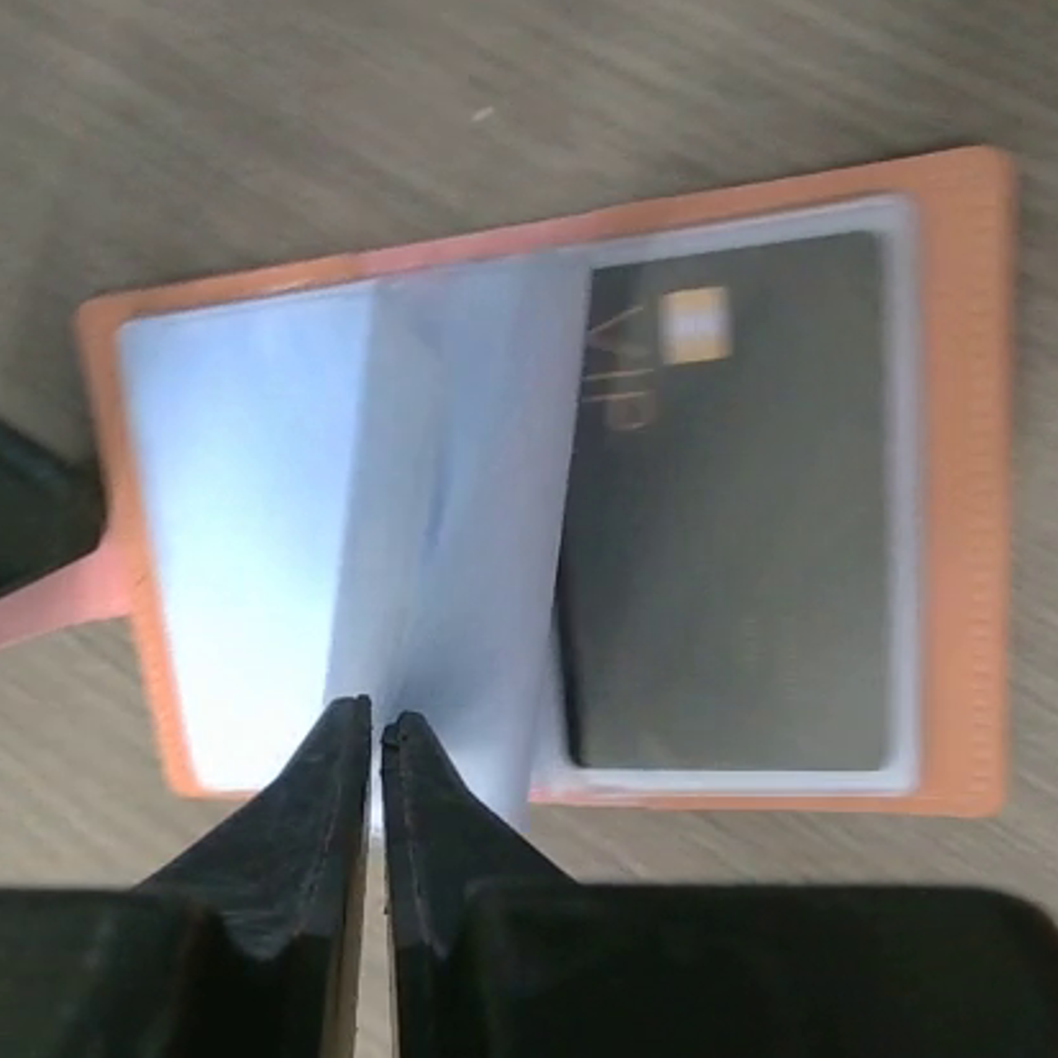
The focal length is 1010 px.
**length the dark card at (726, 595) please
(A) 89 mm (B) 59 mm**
A

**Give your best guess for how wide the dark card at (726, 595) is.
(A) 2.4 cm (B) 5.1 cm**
B

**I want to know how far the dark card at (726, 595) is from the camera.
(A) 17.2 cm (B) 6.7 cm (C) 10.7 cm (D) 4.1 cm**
A

